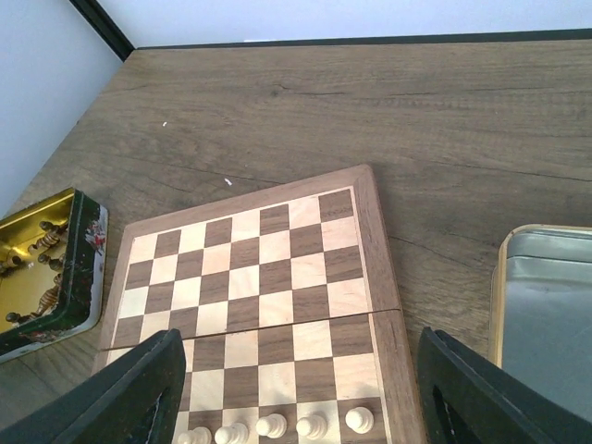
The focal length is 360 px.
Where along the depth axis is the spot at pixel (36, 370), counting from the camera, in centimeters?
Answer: 39.6 cm
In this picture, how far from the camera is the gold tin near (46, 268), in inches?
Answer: 18.2 in
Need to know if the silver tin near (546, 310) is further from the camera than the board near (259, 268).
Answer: no
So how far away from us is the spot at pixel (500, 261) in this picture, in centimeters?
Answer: 23.9 cm
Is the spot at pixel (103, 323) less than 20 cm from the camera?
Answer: no
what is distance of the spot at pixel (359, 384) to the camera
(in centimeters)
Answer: 25.5 cm
